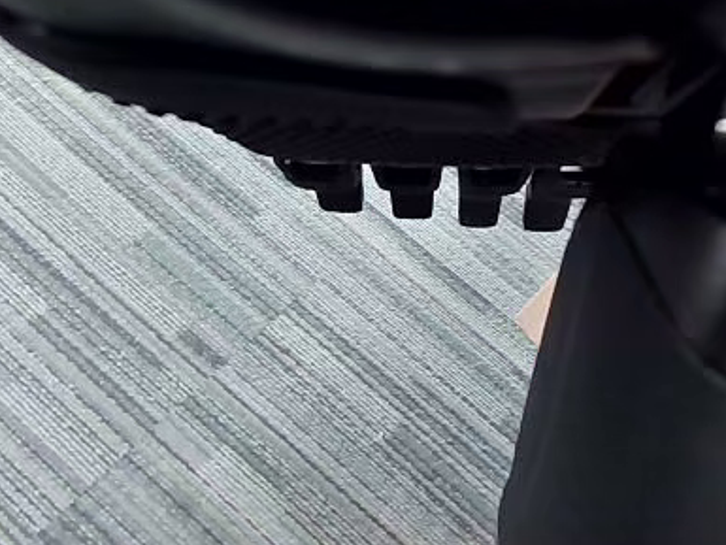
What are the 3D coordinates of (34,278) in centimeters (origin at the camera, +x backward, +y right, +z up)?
(-54.8, -28.1, -0.3)

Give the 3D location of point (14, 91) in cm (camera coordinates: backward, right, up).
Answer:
(-61.2, -33.9, 18.1)

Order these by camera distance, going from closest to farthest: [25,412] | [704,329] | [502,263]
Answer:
[704,329], [25,412], [502,263]

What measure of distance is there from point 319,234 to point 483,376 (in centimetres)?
21.8

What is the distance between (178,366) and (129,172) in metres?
0.202

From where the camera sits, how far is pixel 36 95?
0.613 meters

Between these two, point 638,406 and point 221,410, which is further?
point 221,410

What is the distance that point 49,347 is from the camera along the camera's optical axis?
1.728 ft

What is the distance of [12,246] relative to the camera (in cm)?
55.6

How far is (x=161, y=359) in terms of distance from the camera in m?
0.530

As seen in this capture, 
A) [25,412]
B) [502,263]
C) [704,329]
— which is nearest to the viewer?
[704,329]

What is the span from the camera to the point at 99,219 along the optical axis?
1.874 feet

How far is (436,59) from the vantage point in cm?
5.0

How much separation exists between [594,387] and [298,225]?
541mm

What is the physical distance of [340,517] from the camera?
19.44 inches

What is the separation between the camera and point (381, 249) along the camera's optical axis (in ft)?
1.921

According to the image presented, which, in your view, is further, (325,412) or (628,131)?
(325,412)

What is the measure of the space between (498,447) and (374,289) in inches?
7.61

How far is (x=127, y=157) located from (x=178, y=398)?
0.807 ft

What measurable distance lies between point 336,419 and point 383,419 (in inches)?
1.66

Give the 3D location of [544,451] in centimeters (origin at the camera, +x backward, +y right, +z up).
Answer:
(-6.6, 2.2, -2.1)

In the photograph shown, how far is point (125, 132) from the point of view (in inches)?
23.92

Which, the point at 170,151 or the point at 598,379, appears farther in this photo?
the point at 170,151
